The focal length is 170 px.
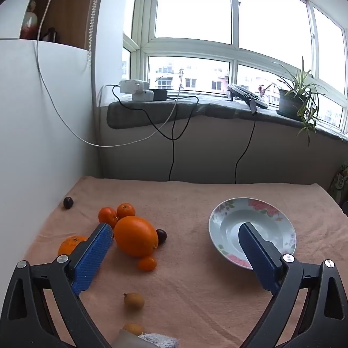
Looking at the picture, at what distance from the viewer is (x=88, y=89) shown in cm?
42.1

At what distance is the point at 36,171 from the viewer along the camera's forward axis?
248 mm

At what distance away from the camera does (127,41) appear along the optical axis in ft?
2.301

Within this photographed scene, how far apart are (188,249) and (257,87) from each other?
133.9 centimetres

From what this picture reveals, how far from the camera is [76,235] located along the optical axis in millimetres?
266

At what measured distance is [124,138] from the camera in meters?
0.529

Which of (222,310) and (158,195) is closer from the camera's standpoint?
(222,310)

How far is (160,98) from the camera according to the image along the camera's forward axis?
528 millimetres

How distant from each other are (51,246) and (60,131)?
262mm

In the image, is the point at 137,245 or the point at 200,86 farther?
the point at 200,86

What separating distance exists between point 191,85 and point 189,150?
872mm

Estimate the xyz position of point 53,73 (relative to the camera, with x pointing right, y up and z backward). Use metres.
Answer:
(-0.270, 0.226, -0.242)

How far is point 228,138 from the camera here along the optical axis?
0.514 m

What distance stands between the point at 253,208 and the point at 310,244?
0.166m

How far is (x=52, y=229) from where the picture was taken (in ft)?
0.864

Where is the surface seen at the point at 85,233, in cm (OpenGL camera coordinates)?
(-17.5, -11.5, -27.4)

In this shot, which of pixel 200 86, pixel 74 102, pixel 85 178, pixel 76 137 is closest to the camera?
pixel 74 102
